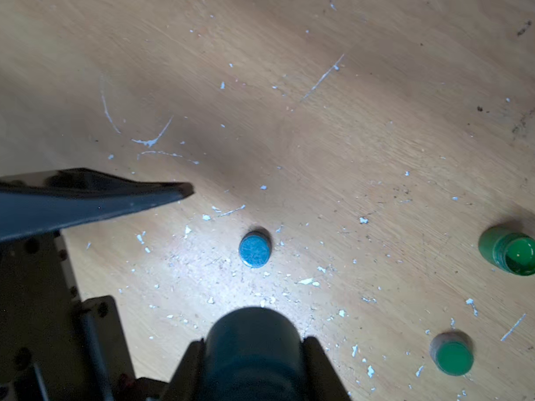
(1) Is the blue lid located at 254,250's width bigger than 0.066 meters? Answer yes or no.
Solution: No.
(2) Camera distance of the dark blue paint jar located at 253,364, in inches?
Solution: Approximately 2.8 inches.
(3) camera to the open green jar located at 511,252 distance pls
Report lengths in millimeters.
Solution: Approximately 243 millimeters.
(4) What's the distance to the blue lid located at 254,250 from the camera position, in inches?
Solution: Approximately 11.8 inches.
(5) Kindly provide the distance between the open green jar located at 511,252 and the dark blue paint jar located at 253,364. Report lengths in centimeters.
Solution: Approximately 27.8 centimeters.
